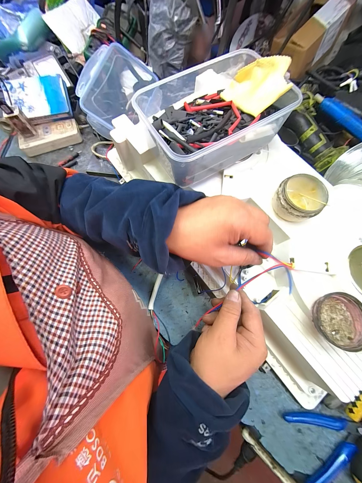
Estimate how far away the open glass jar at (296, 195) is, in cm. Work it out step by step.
Opposite edges: (272, 198), (328, 198)
Real size ~ 8.0 cm
Size in pixels = 328 - 272 = 56 px
Focal length ~ 170 px
Depth = focal length * real size / size in pixels = 170 * 8.0 / 56 = 24.3 cm
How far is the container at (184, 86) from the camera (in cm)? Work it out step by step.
Opposite edges: (165, 158), (296, 86)
Real size ~ 22.3 cm
Size in pixels = sqrt((296 - 165)**2 + (158 - 86)**2) = 149 px
Depth = focal length * real size / size in pixels = 170 * 22.3 / 149 = 25.4 cm
